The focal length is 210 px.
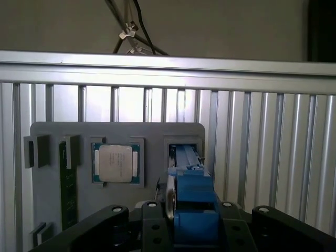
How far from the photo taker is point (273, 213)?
108 mm

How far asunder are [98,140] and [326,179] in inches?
11.21

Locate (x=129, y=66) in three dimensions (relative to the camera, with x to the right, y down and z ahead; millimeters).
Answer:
(-46, -75, 250)

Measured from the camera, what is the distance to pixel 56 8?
3.512ft

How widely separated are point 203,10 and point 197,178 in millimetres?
1141

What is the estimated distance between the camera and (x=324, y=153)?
0.258 metres

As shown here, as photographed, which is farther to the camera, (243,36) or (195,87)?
(243,36)

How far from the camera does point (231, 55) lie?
1060 mm

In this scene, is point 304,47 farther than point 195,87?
Yes

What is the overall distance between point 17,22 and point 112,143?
126.1 cm

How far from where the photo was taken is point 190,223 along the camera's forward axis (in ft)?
0.342

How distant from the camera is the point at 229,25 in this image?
3.477ft

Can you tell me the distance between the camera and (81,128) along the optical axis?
24.4 cm

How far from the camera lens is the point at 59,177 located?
218 mm

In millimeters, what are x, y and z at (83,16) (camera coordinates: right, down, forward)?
(-439, -584, 1069)

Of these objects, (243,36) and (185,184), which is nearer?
(185,184)

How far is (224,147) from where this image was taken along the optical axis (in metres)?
0.255

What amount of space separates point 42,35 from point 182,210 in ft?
4.242

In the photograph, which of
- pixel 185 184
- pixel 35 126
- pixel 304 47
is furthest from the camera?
pixel 304 47

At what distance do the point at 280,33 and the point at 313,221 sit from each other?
3.547 feet

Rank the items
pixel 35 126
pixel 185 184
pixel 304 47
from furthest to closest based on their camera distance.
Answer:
pixel 304 47
pixel 35 126
pixel 185 184

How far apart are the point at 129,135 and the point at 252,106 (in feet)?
0.501

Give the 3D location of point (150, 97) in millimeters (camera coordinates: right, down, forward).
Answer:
(-21, -37, 252)
